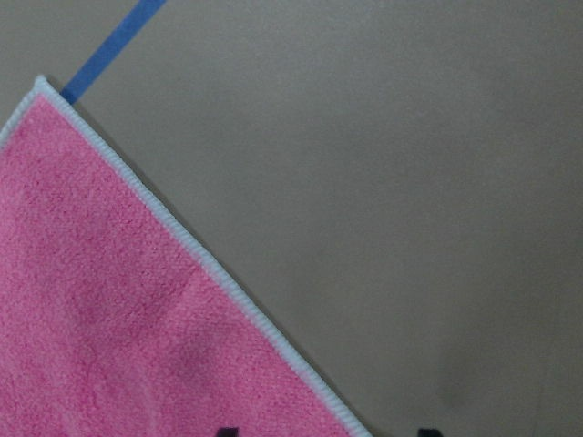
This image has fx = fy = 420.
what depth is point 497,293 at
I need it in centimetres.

15.3 cm

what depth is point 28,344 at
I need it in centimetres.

21.8 cm

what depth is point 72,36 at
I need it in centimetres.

20.4 cm

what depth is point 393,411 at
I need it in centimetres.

16.6 cm

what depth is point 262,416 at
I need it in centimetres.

18.0 cm

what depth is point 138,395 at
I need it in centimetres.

19.8 cm

